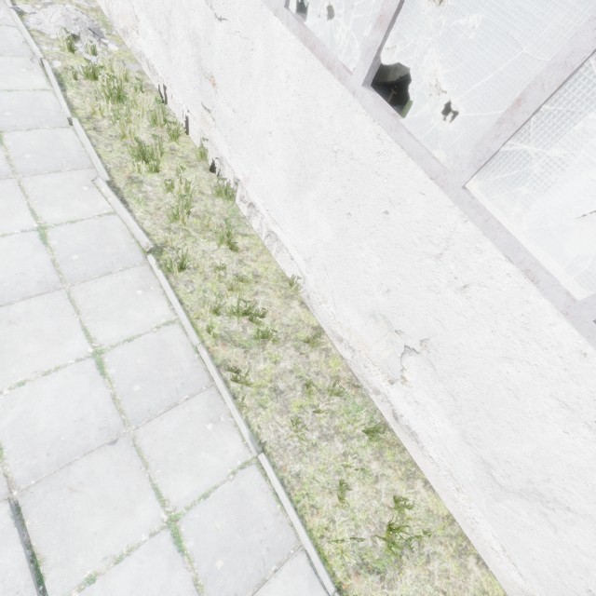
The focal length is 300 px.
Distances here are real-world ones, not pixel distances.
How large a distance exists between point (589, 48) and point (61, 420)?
505 centimetres

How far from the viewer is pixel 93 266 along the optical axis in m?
3.99

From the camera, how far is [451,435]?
3.40m

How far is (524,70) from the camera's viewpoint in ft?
38.8

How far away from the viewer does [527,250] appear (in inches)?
87.5

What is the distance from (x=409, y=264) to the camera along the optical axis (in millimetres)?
2984

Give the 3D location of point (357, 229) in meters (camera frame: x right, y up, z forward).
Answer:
(0.66, 0.77, 3.35)

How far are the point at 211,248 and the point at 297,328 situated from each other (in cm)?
186

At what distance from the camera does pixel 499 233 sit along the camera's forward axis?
7.49ft

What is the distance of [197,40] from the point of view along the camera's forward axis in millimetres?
4402

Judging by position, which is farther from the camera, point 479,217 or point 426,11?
point 426,11

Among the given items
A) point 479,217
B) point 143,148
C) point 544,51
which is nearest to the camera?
point 479,217

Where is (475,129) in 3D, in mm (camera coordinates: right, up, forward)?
(6246, 5918, 10492)

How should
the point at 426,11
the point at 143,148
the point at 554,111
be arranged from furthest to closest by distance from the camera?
the point at 554,111 → the point at 426,11 → the point at 143,148

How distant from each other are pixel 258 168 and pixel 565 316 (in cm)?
396

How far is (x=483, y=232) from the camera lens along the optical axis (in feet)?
7.75

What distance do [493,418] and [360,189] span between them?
8.60ft

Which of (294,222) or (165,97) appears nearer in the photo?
(294,222)

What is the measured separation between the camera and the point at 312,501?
137 inches

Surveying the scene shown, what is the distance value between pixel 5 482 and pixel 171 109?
253 inches

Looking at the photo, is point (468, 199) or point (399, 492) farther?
point (399, 492)

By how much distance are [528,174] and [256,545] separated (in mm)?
12672

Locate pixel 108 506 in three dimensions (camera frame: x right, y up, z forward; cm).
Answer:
(-184, -202, 289)
